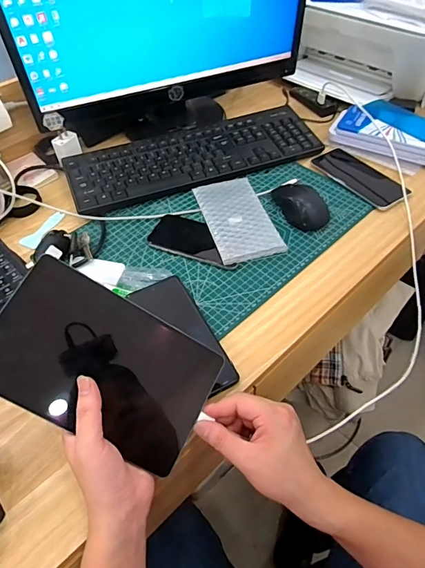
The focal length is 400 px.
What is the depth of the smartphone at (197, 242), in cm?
58.9
